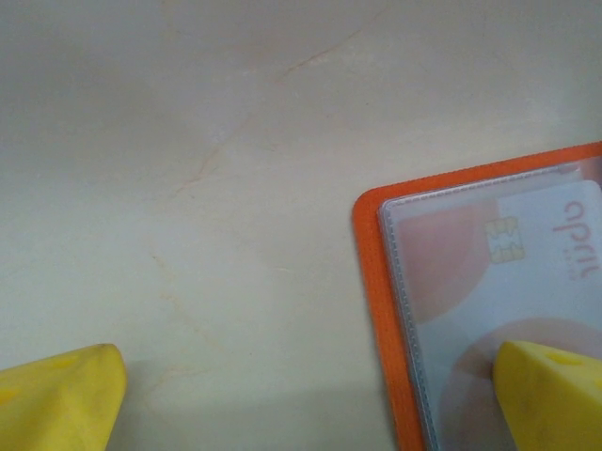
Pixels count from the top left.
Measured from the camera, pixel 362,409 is 0.101 meters away.
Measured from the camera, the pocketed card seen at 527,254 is 0.101 meters away.
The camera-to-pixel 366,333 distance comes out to 0.102 meters.
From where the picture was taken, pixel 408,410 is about 0.099 meters away.
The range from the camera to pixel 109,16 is 0.109 meters.
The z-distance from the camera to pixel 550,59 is 0.105 meters.
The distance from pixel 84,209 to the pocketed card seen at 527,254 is 0.126 meters.
